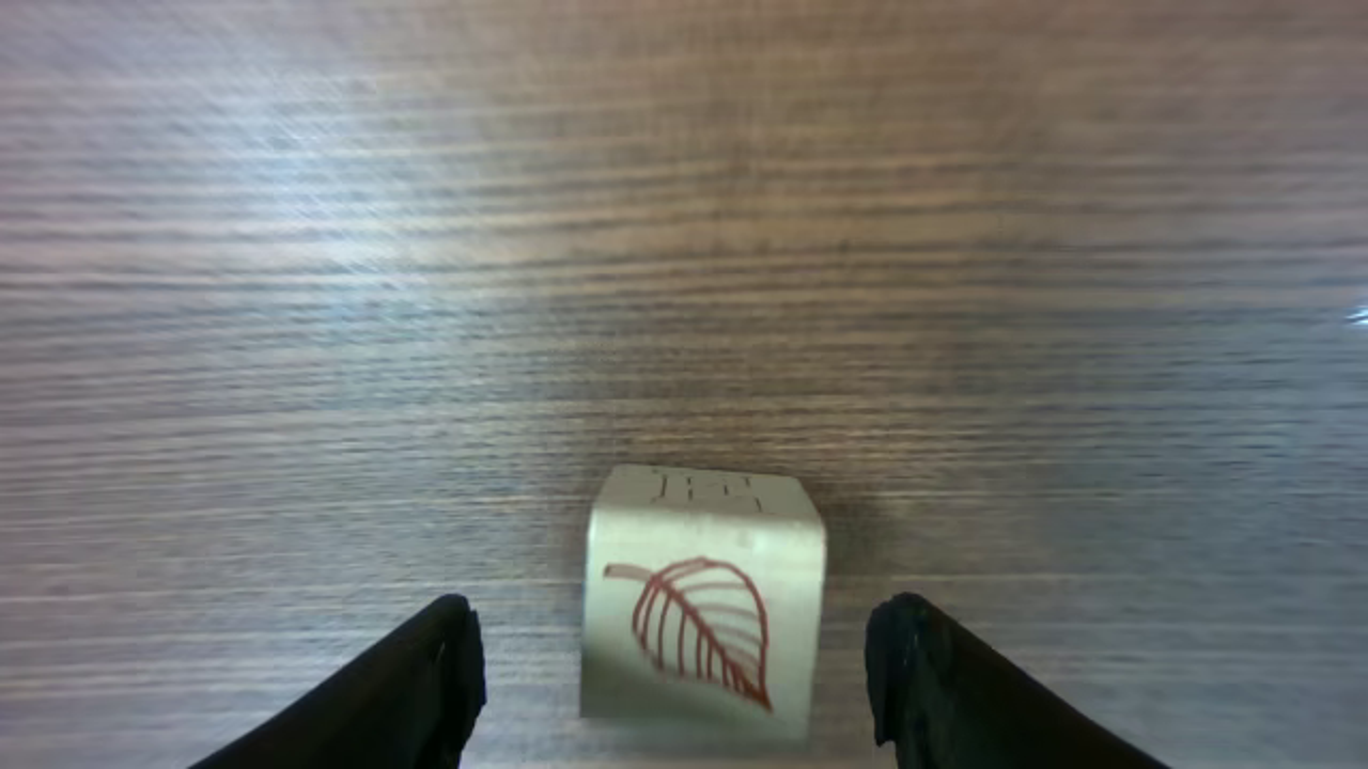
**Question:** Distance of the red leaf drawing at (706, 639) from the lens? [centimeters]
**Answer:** 8.9cm

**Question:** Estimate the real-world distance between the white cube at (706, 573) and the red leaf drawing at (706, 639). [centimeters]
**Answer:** 0.9cm

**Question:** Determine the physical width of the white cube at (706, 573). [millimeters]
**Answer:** 30mm

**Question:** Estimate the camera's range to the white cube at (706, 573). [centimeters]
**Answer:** 8.8cm

